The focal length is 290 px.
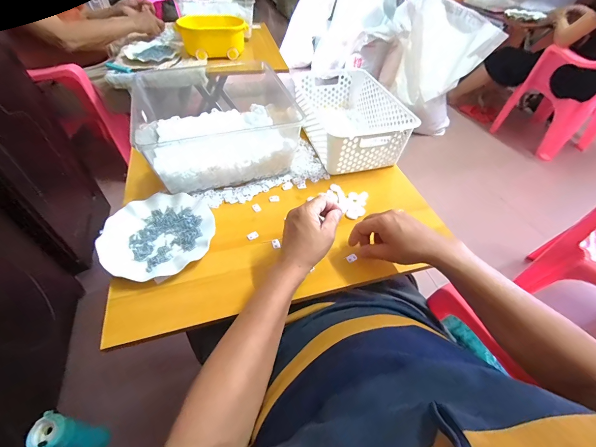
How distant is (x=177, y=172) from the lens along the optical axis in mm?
521

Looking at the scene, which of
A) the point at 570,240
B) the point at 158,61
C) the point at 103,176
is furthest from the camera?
the point at 103,176

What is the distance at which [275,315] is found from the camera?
357mm

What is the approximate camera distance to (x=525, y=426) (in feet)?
0.612

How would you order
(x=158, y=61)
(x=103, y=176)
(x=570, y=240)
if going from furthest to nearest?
(x=103, y=176) > (x=158, y=61) > (x=570, y=240)

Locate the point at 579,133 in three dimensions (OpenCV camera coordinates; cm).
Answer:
(156.4, -50.0, 158.0)

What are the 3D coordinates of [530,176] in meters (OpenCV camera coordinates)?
(1.193, -0.242, 1.463)

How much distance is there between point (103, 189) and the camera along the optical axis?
4.084 ft

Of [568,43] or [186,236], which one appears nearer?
[186,236]

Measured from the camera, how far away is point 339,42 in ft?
6.828

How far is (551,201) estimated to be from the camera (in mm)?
1393

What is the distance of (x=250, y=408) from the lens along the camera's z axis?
30.3 cm

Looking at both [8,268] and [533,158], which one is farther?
[533,158]

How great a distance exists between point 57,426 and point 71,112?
1.031 meters

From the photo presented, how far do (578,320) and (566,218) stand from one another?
52.3 centimetres

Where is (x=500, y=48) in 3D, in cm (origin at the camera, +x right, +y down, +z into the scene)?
(119.1, -102.8, 166.6)

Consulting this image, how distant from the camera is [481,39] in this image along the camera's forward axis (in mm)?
1363

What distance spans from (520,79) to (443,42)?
667mm

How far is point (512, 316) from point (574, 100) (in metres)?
1.738

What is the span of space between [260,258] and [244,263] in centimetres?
2.9

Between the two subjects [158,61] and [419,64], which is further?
[419,64]

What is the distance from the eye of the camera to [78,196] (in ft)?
3.171

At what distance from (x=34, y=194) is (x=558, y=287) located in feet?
5.619
